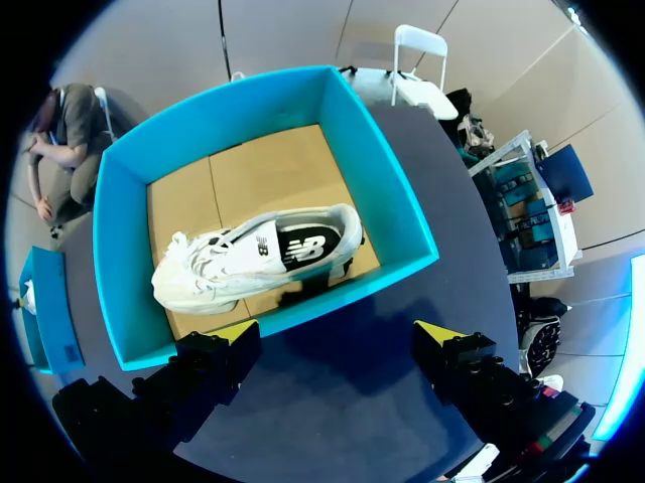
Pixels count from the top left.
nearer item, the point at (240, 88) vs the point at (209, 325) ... The point at (240, 88).
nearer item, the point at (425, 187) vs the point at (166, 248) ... The point at (166, 248).
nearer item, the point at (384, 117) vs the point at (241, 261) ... The point at (241, 261).
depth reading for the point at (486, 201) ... 1106 millimeters.
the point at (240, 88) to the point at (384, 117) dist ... 315 millimeters.
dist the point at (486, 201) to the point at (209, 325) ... 1493 millimeters.
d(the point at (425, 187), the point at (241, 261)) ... 351 millimeters.
